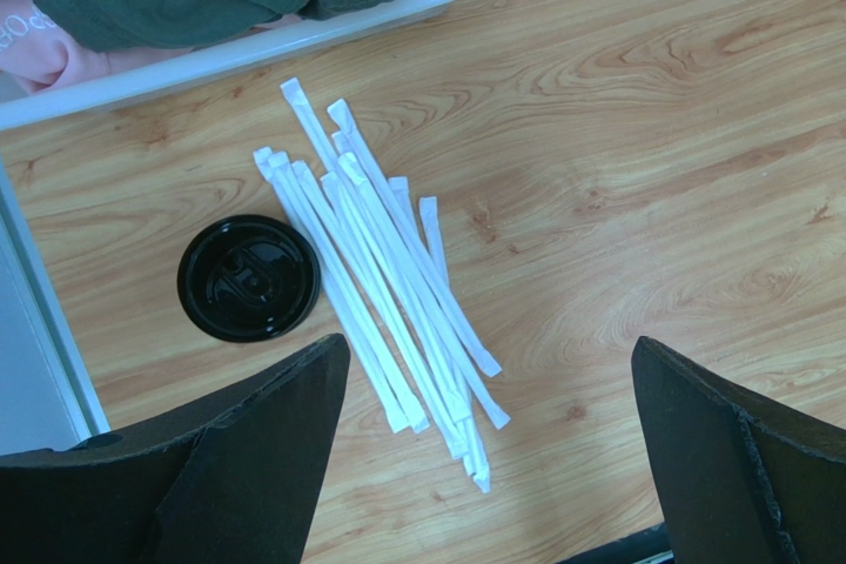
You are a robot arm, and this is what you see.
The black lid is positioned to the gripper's left.
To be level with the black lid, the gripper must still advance 15.4 cm.
